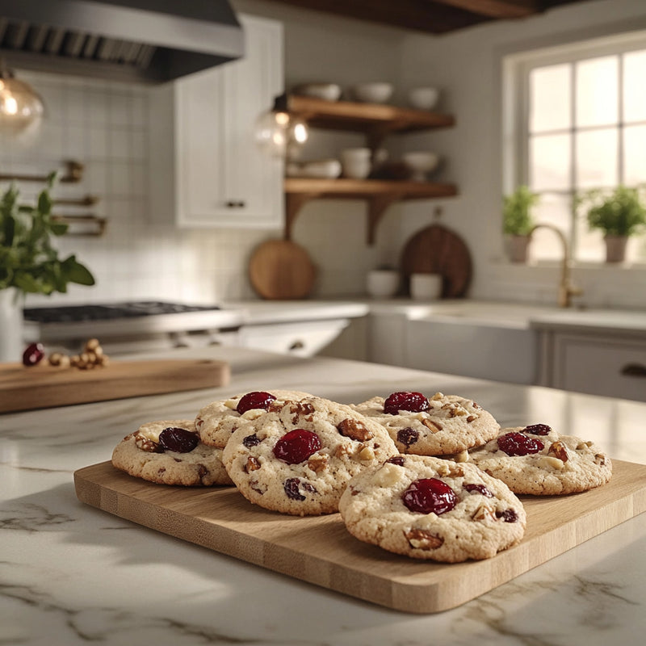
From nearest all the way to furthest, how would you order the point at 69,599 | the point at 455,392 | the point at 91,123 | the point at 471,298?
1. the point at 69,599
2. the point at 455,392
3. the point at 91,123
4. the point at 471,298

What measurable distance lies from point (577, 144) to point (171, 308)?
226 cm

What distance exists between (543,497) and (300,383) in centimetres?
90

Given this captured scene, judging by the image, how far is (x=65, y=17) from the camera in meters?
1.82

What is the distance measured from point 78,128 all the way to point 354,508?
3.40 meters

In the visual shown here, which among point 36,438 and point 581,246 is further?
point 581,246

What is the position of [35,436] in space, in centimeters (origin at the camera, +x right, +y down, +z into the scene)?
(-47, 18, 133)

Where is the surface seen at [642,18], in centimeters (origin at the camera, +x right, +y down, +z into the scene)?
(148, -141, 380)

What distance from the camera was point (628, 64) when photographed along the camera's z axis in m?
4.00

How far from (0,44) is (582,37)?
2883 millimetres

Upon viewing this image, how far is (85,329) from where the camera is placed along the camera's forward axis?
3.07 meters

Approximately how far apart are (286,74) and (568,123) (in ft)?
4.96

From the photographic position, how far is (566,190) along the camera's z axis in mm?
4309

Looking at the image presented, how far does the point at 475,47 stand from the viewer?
4539 mm

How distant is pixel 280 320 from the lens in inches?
148

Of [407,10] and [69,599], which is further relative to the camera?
[407,10]

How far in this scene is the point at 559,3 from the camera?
409cm

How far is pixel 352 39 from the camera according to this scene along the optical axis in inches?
186

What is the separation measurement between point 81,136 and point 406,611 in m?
3.51

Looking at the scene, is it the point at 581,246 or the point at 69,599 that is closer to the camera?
the point at 69,599

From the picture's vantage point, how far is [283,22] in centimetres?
438

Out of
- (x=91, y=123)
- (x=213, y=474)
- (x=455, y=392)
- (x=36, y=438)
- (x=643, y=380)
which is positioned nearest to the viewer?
(x=213, y=474)

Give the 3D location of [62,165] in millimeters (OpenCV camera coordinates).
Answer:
(-1191, -722, 3756)
